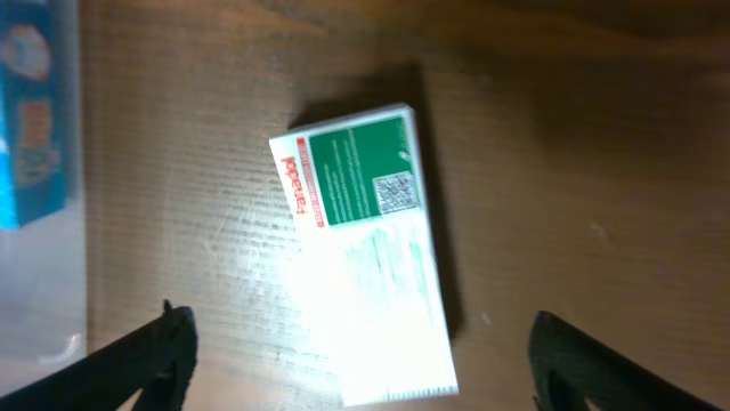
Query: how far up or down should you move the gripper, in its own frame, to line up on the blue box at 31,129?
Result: 3.8 cm up
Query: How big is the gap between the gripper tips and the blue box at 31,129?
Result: Around 15.4 cm
